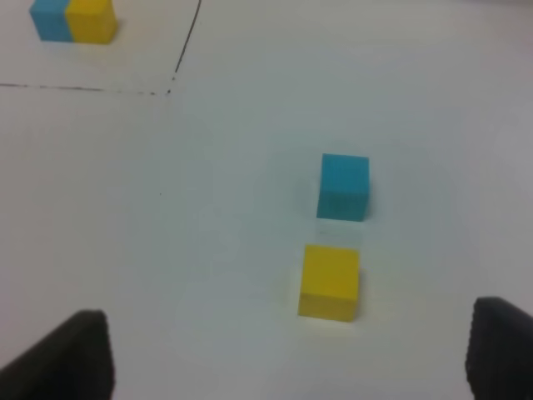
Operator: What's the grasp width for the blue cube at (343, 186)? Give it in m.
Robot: I'd estimate 0.039m.
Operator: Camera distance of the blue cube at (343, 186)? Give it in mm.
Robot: Roughly 406mm from the viewpoint.
